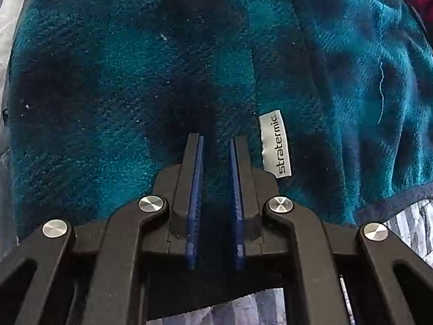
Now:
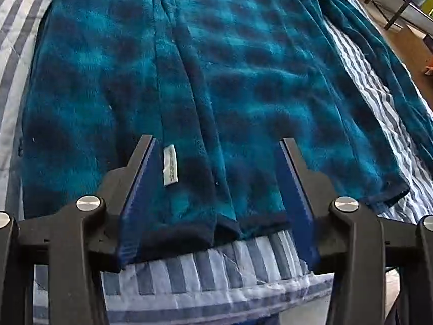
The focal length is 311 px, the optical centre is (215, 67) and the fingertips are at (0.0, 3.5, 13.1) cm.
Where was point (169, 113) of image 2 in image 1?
[267, 47]
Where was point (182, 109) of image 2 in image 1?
[287, 42]
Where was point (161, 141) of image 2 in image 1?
[253, 98]
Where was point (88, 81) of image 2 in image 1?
out of view
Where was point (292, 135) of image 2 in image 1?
[397, 88]
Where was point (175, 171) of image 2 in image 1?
[287, 157]
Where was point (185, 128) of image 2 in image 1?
[294, 78]
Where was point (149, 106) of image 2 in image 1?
[235, 35]
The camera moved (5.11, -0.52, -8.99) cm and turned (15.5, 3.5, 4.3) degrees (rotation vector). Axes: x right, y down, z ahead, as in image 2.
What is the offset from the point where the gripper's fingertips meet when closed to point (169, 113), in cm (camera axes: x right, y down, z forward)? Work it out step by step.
Match in image 1: (267, 47)
Lens distortion: small
With the camera's turn undone = (267, 47) rotated by (-15.5, -3.5, -4.3) degrees = (250, 129)
Shift in x = 250 - 169 = 81 px
Pixels from centre = 250 - 215 = 35 px
Depth = (focal length * move right - pixels from centre * move ahead) / shift = (311 * 5.11 - 35 * (-8.99)) / 81 = (1589.21 - (-314.65)) / 81 = 1903.86 / 81 = 23.5 cm
Right of the camera = (x - centre x) * depth / focal length = (169 - 215) * 23.5 / 311 = -3.5 cm
Down from the camera = (y - centre y) * depth / focal length = (113 - 67) * 23.5 / 311 = 3.5 cm
Offset = (right, down, depth) - fingertips = (-3.5, 3.5, 23.5) - (0.0, 3.5, 13.1) = (-3.5, 0.0, 10.4) cm
If I closed now, would that point be between the fingertips? no
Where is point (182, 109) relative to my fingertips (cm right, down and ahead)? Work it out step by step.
Match in image 1: (287, 42)
Lens distortion: small
With the camera's turn undone = (287, 42) rotated by (-15.5, -3.5, -4.3) degrees = (269, 122)
Shift in x = 269 - 182 = 87 px
Pixels from centre = 269 - 215 = 54 px
Depth = (focal length * move right - pixels from centre * move ahead) / shift = (311 * 5.11 - 54 * (-8.99)) / 87 = (1589.21 - (-485.46)) / 87 = 2074.67 / 87 = 23.8 cm
Right of the camera = (x - centre x) * depth / focal length = (182 - 215) * 23.8 / 311 = -2.5 cm
Down from the camera = (y - centre y) * depth / focal length = (109 - 67) * 23.8 / 311 = 3.2 cm
Offset = (right, down, depth) - fingertips = (-2.5, 3.2, 23.8) - (0.0, 3.5, 13.1) = (-2.5, -0.3, 10.7) cm
If I closed now, would that point be between the fingertips? no
